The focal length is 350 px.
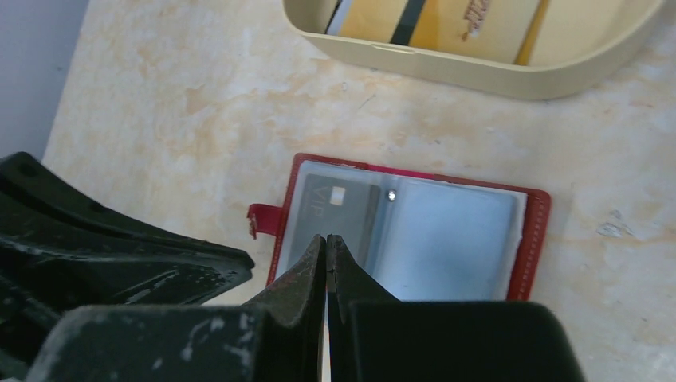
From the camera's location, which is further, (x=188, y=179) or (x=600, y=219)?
(x=188, y=179)

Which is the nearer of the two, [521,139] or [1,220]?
[1,220]

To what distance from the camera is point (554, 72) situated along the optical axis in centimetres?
13.1

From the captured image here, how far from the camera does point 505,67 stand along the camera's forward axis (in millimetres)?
138

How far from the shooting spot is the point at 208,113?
310 mm

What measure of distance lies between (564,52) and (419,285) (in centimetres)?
13.4

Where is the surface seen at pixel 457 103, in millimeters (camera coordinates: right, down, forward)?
(67, -50, 191)

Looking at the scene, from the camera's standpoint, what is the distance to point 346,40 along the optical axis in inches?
7.14

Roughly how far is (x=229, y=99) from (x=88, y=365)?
0.956 ft

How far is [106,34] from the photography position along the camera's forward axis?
44.8cm

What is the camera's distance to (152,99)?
1.199 ft

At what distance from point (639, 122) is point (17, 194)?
0.272m

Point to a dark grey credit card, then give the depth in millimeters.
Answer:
(338,203), 211 millimeters

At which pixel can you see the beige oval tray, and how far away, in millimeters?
(446,67), 163 millimeters

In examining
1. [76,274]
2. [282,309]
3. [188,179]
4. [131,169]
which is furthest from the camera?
[131,169]

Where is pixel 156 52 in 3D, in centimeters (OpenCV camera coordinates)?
(-19.8, -15.4, 37.3)

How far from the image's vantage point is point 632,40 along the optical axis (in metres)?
0.123

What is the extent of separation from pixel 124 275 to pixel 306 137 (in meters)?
0.139

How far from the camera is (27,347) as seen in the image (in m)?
0.150
